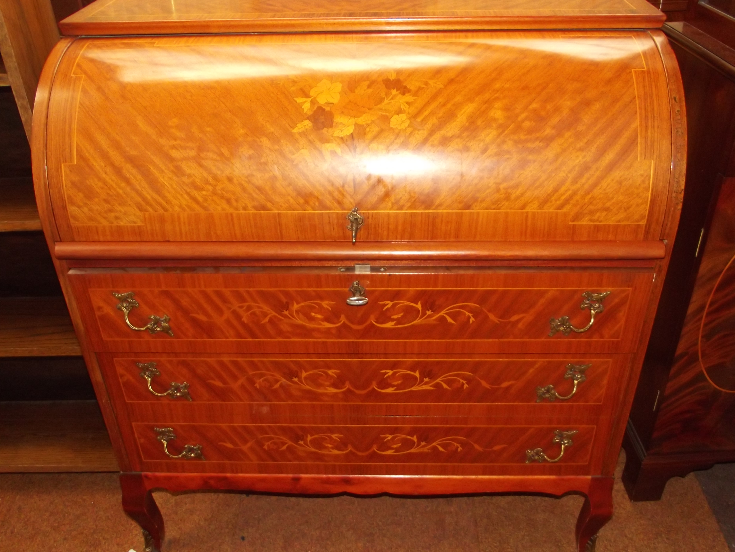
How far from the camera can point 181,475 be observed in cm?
174

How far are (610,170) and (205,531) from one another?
63.2 inches

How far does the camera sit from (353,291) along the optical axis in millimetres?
1414

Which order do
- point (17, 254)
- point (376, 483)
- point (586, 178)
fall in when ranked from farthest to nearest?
point (17, 254) > point (376, 483) > point (586, 178)

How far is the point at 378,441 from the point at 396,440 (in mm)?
47

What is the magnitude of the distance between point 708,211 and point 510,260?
58cm

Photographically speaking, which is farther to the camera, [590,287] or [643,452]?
[643,452]

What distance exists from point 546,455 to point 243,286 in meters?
0.90

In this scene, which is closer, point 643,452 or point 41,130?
point 41,130

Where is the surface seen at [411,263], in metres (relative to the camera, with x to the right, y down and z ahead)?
(0.09, -0.03, 1.38)

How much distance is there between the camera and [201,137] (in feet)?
4.48

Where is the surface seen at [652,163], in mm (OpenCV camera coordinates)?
(591, -233, 1315)

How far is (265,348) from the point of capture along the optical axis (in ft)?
4.99

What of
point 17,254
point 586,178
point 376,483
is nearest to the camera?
point 586,178

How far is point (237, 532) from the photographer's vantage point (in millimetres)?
2013

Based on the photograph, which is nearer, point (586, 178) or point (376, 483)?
point (586, 178)

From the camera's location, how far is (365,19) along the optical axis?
1422 millimetres

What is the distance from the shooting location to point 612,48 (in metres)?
1.39

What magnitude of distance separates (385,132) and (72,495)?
1.67 metres

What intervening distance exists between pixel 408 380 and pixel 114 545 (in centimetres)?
114

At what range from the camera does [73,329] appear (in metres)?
1.95

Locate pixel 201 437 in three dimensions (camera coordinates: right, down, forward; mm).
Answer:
(-436, 424, 1676)

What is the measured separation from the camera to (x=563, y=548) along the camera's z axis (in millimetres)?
1922
